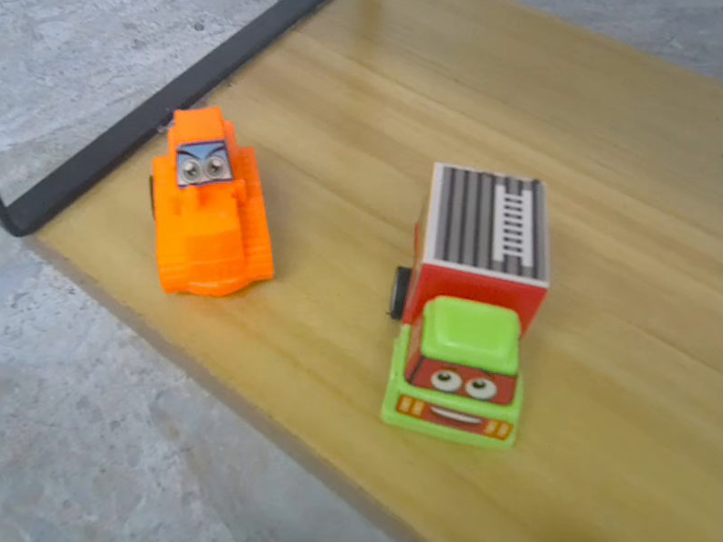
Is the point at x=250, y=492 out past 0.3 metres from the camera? No
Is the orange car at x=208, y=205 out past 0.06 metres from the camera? Yes
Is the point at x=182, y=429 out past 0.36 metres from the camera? No
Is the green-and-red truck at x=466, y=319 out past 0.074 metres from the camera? Yes
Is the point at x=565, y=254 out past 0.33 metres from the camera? No
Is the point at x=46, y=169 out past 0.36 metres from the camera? No
